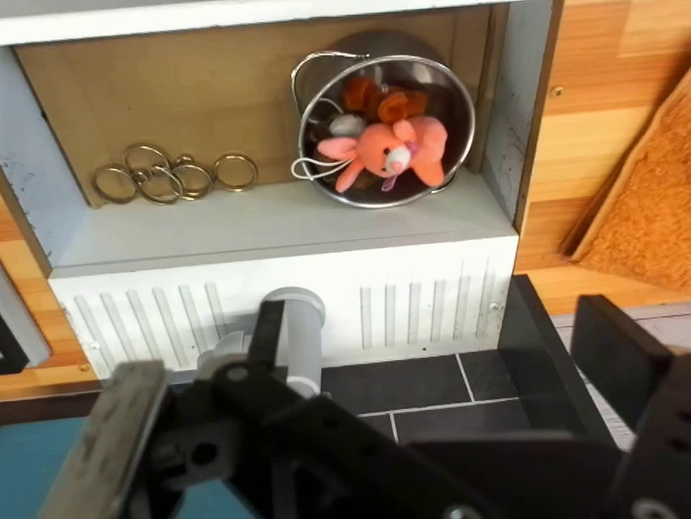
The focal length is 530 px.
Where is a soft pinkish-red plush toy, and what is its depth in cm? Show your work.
Position in the image: (402, 146)
Edge pixels: (336, 159), (444, 149)
Size in pixels = √((444 - 336)² + (159 - 149)²) = 108 px
Real size ≈ 7.4 cm
Depth = focal length · real size / size in pixels = 530 · 7.4 / 108 = 36.3 cm
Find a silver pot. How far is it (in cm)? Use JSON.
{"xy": [386, 56], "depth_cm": 32.2}
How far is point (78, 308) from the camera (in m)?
0.375
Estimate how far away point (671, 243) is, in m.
0.347
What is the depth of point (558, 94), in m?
0.301
